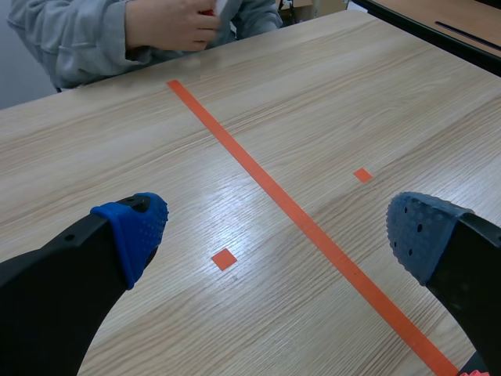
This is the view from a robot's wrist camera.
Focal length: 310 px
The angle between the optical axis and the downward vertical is 37 deg.
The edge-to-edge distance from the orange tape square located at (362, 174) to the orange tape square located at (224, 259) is 7.6 inches.
